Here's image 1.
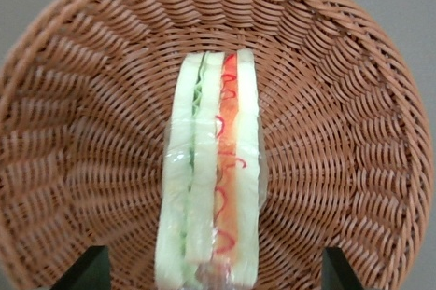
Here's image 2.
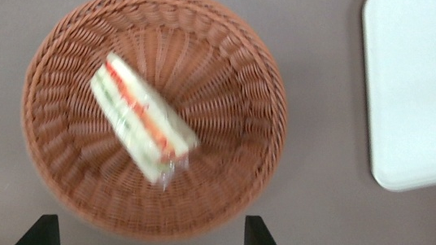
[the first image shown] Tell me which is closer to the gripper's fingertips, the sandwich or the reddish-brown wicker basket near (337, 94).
sandwich

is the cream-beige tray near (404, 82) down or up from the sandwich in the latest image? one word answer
up

